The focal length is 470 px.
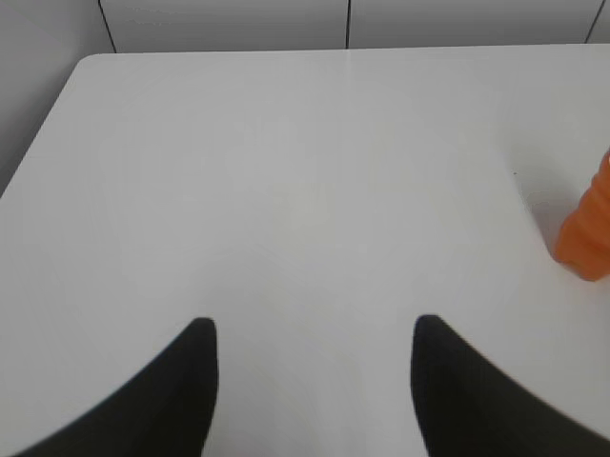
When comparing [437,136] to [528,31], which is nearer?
[437,136]

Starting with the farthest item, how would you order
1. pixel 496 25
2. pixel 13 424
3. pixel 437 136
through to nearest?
pixel 496 25 > pixel 437 136 > pixel 13 424

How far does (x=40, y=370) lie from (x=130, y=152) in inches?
10.30

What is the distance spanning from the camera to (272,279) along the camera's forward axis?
41.2 centimetres

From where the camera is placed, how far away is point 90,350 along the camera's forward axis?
0.367m

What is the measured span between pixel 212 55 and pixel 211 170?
0.860 ft

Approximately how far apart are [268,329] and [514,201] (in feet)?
0.918

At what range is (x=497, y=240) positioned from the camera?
0.439 meters

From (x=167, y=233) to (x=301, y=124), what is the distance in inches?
8.60

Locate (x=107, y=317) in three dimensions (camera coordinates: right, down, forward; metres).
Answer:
(-0.162, 0.086, 0.387)

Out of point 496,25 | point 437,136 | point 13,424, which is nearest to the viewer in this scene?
point 13,424

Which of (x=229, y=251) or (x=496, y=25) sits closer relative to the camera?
(x=229, y=251)

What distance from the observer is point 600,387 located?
34.2cm

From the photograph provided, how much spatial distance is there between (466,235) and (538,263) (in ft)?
0.210

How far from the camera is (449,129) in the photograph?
1.831 feet

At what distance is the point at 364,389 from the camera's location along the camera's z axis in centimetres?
34.2

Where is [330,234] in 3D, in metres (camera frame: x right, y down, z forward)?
(0.024, 0.021, 0.447)

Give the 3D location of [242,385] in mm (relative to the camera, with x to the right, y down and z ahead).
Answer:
(-46, 127, 346)

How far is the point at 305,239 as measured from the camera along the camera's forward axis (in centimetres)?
44.3

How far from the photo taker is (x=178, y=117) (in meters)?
0.586

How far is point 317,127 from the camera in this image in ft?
1.860

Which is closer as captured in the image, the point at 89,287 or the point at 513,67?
the point at 89,287

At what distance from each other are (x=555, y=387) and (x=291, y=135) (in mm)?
364
